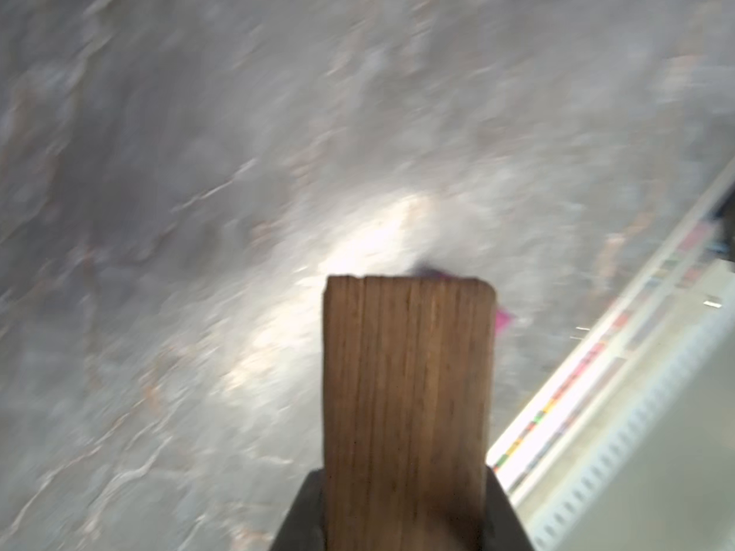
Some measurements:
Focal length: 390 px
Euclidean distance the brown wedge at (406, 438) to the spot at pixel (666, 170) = 246 mm.
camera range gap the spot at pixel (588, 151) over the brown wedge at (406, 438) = 126 mm.
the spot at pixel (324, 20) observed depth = 135 mm.
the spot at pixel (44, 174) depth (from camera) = 121 mm.
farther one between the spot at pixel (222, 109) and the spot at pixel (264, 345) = The spot at pixel (264, 345).
